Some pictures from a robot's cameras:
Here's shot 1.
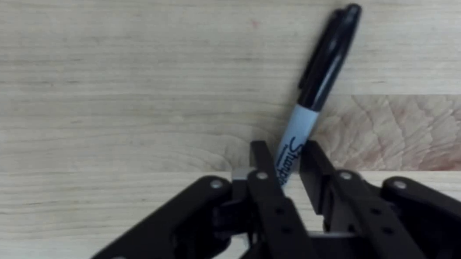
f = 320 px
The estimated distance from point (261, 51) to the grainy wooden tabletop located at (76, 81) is 0.09 metres.
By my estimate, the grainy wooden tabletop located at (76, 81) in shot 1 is 0.16 metres from the camera.
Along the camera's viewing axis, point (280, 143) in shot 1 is 0.17 metres out.
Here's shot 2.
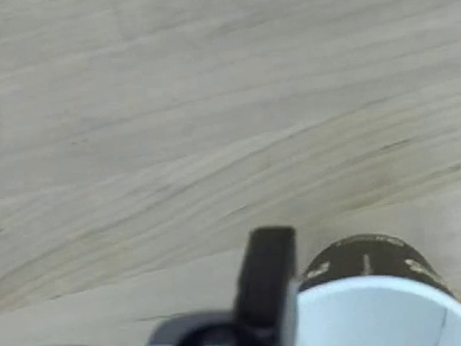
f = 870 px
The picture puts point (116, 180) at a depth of 0.37 metres.
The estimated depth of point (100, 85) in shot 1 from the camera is 0.16 metres.
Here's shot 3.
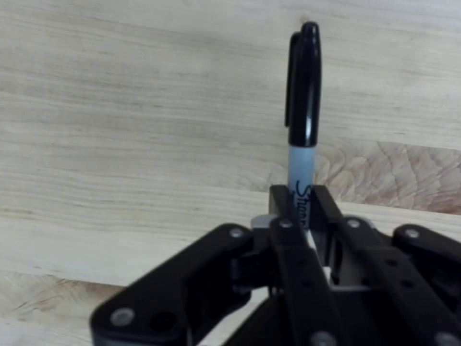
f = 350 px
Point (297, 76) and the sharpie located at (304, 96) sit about 0.01 metres from each other.
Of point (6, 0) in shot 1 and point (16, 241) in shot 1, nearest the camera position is point (6, 0) in shot 1.
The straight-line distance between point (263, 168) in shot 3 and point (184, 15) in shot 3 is 0.11 metres.
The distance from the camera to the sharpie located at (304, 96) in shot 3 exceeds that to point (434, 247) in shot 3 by 0.04 metres.
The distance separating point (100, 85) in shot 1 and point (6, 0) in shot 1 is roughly 0.06 metres.
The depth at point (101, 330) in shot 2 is 0.38 metres.
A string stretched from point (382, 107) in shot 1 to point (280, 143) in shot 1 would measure 0.06 metres.
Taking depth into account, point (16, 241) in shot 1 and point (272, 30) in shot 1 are 0.19 metres apart.
